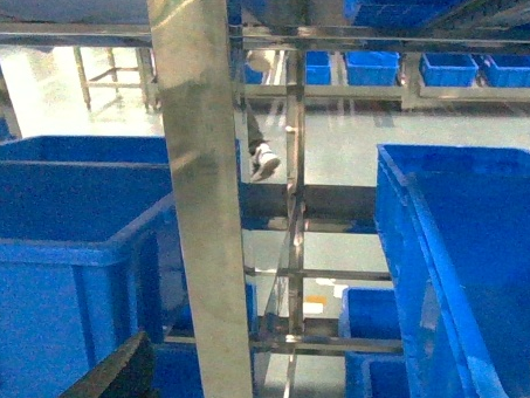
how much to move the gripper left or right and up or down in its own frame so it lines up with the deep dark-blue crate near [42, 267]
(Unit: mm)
It's 237 mm left and 162 mm down in the gripper's frame.
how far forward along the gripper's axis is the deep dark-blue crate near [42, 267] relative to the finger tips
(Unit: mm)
About 260 mm, forward only.
